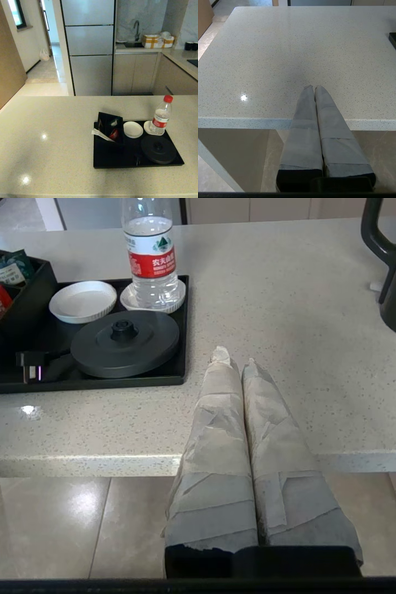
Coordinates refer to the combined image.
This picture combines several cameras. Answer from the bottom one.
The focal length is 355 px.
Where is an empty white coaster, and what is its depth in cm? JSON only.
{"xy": [83, 301], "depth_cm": 51.1}
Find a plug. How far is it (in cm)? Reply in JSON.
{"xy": [32, 362], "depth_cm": 40.1}
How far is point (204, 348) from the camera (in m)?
0.444
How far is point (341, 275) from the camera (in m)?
0.556
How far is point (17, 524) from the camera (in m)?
1.194
